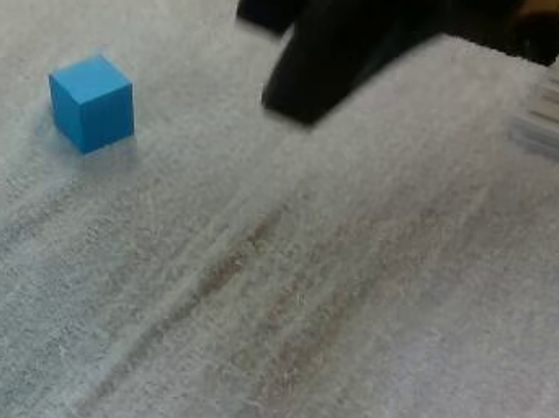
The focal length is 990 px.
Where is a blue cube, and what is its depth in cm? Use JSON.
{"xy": [92, 95], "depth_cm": 61.8}
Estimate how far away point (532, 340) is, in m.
0.540
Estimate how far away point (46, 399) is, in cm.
52.4
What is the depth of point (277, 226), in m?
0.599
